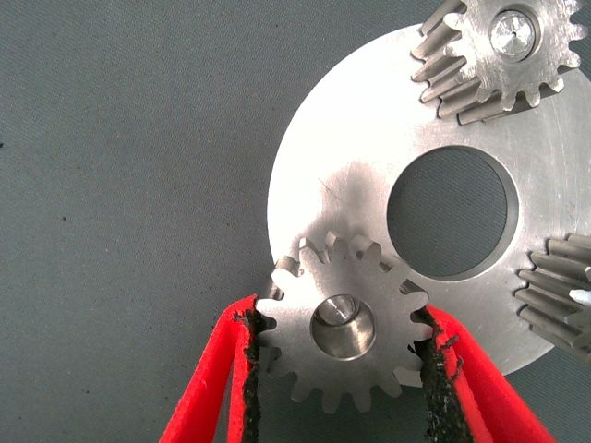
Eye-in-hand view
depth to point (x=137, y=60) (m) = 0.130
the smaller gear at pixel (x=344, y=328) depth from viewpoint (m) = 0.093
camera depth of point (x=306, y=67) (m) = 0.134
point (x=382, y=366) vs point (x=114, y=158) closest = point (x=382, y=366)
nearer the camera, point (x=466, y=28) or point (x=445, y=125) = point (x=466, y=28)
point (x=122, y=59) observed depth (m) = 0.130
